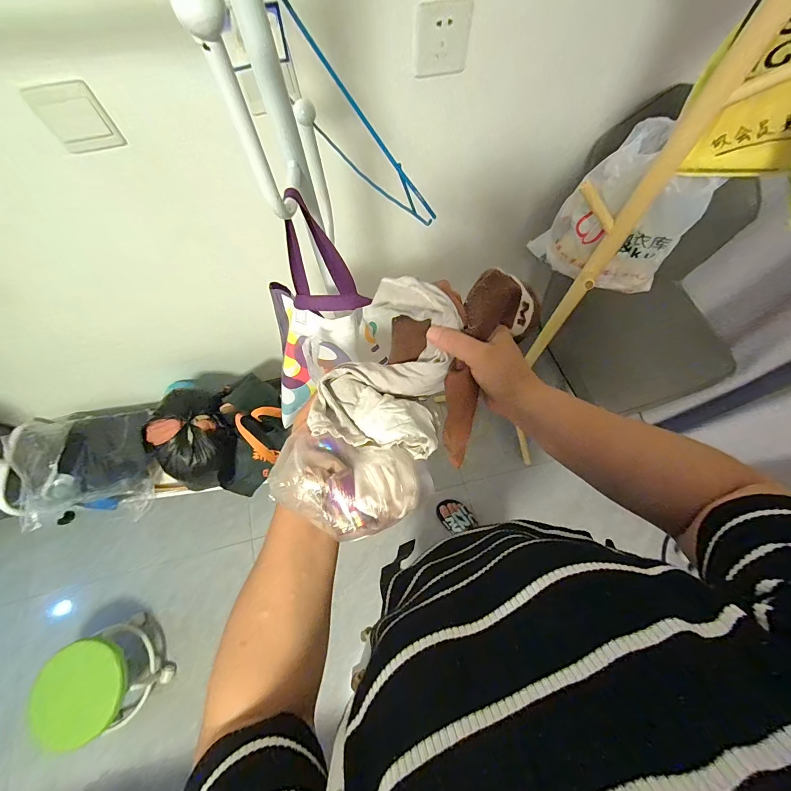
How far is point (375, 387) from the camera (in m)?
0.310
